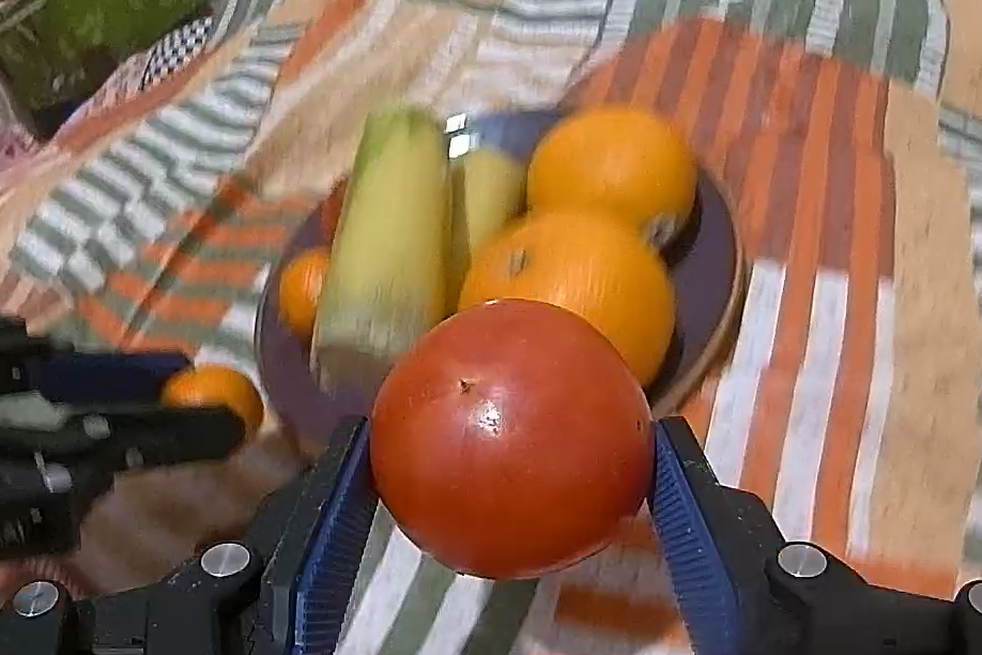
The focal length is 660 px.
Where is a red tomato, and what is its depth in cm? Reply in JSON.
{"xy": [511, 431], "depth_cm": 9.7}
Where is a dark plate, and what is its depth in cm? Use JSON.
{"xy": [701, 257], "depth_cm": 22.7}
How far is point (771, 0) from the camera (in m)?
0.336
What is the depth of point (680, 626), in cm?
15.5
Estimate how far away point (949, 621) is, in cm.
6.1
